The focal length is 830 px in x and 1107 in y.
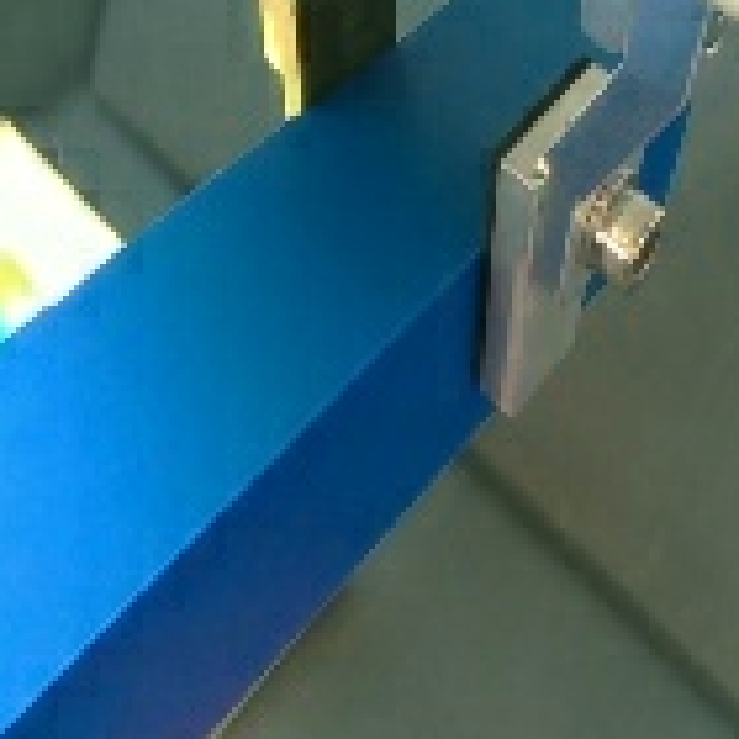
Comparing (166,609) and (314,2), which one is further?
(314,2)

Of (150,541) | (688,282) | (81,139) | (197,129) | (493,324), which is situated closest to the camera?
(150,541)

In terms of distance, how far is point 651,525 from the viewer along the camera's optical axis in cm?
34.0

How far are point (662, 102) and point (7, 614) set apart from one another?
9.8 cm

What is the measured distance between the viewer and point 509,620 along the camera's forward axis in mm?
350

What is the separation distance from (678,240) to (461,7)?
0.699 ft

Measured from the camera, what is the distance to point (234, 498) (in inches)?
3.74

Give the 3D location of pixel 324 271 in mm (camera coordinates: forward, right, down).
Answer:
(115, -6, -10)

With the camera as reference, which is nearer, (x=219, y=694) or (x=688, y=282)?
(x=219, y=694)

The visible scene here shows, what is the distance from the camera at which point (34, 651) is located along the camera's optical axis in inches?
3.31

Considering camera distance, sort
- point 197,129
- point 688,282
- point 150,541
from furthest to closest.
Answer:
point 197,129 → point 688,282 → point 150,541

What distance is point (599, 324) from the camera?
35.1cm

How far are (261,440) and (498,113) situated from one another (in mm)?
61

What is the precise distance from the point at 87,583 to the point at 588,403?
293mm

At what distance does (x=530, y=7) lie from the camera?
15.0 centimetres

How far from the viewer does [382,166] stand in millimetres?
127

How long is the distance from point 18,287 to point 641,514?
0.279 metres

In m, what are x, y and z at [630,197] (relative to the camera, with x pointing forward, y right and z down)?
(0.118, 0.037, -0.018)

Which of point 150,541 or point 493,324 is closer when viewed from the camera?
point 150,541

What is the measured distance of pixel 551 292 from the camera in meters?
0.121

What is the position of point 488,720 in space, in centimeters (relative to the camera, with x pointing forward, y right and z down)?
(32.8, 4.8, 10.7)

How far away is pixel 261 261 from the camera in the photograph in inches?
4.55

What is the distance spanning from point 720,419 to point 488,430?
0.329ft
